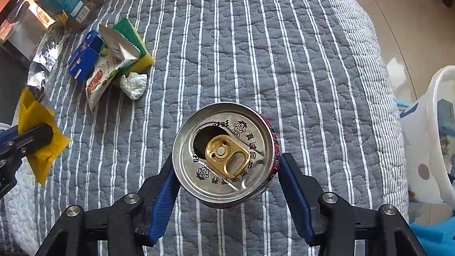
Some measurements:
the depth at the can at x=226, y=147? 0.098 m
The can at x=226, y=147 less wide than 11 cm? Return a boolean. true
